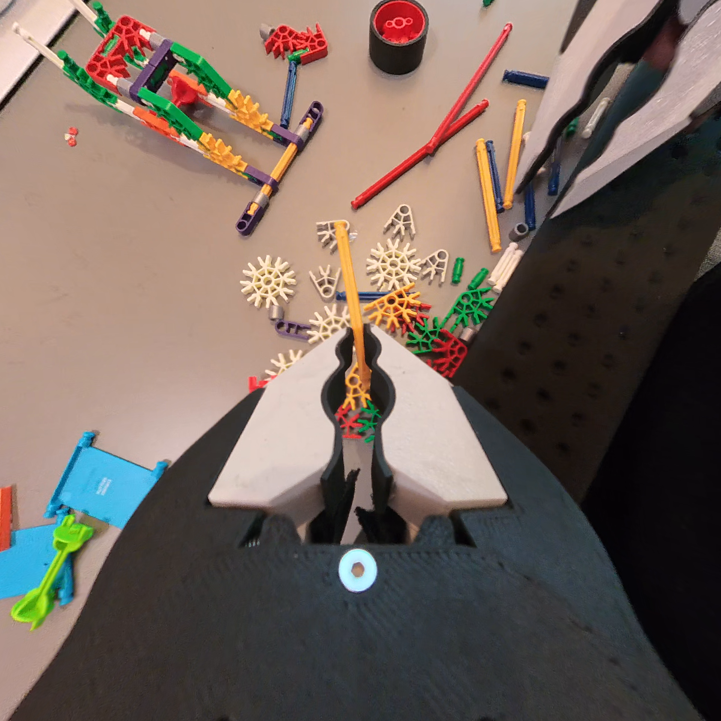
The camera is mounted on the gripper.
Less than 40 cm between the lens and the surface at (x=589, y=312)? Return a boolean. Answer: True
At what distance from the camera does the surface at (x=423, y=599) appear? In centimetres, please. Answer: 4.6 cm.
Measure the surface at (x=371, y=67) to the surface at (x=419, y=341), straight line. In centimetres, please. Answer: 22.2 cm.
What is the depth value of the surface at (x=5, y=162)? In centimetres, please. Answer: 22.7 cm.
